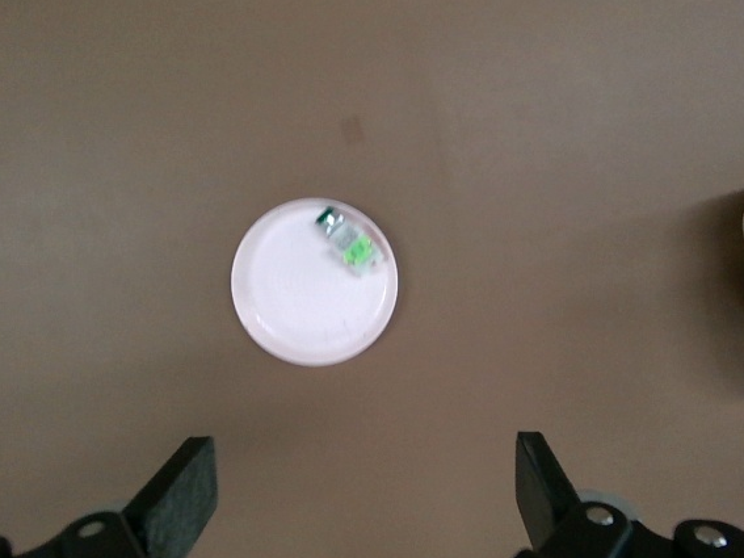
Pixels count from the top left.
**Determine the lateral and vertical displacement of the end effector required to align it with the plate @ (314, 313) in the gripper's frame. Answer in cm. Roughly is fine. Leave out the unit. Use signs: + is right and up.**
(-9, -4)

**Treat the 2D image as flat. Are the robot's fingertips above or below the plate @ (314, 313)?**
below

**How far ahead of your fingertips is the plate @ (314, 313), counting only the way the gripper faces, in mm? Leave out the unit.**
420

